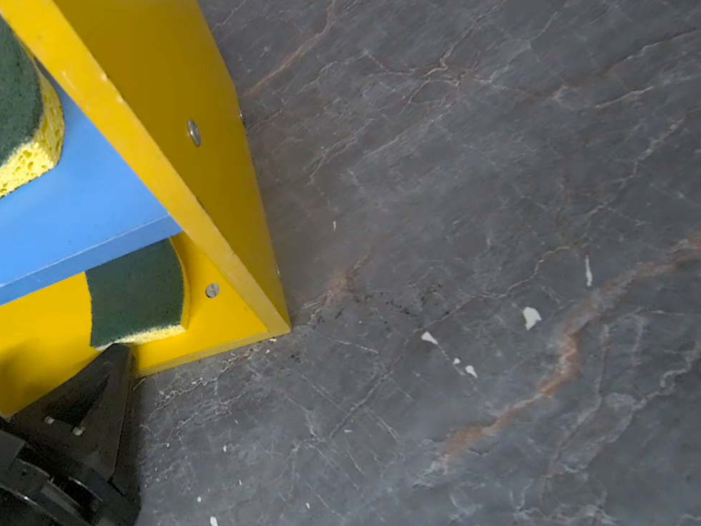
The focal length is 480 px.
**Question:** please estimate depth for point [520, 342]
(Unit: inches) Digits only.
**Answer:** 11.0

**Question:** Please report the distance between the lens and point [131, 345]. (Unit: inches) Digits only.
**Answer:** 11.5

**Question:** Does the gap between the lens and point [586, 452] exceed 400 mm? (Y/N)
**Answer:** N

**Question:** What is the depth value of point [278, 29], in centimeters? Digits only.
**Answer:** 39.6

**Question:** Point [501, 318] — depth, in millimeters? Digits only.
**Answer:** 286

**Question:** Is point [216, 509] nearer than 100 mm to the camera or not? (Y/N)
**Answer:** N

